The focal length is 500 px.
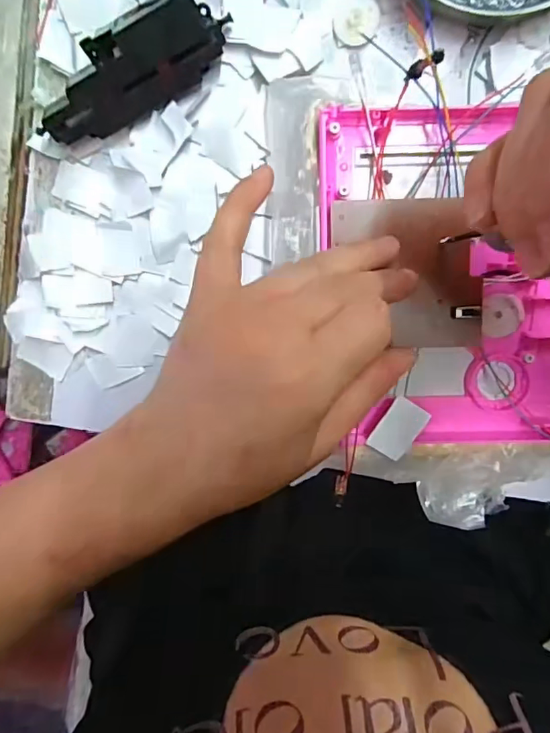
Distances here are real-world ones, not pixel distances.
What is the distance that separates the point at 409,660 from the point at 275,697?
6.0 cm

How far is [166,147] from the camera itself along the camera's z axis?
256 millimetres

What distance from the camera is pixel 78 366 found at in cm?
29.4

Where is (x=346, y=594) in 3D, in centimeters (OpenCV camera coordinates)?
(4.4, 13.8, 31.0)

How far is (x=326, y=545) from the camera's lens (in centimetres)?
31.9

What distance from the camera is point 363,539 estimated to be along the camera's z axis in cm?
32.0

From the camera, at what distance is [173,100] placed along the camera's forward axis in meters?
0.252

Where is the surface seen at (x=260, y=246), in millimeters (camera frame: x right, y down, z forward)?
(-8, -66, 274)

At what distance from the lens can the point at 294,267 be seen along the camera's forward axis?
0.695 ft

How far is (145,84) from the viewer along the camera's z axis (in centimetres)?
24.8

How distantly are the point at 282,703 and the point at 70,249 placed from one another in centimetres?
23.9

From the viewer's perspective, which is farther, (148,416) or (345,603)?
(345,603)

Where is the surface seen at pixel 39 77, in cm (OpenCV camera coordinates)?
(-12.4, -15.3, 26.3)

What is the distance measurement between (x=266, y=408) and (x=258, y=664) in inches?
4.48

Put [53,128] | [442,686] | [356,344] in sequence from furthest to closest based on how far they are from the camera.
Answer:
1. [53,128]
2. [442,686]
3. [356,344]

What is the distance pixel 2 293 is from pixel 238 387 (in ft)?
0.565

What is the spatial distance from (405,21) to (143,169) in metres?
0.159

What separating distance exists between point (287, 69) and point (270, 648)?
27.7 cm

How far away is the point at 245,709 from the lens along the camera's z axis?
197mm

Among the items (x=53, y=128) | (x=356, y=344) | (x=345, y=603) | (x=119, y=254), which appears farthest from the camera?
(x=345, y=603)

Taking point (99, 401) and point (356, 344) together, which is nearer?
point (356, 344)

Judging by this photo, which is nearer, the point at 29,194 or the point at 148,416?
the point at 148,416

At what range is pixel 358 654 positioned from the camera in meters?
0.221
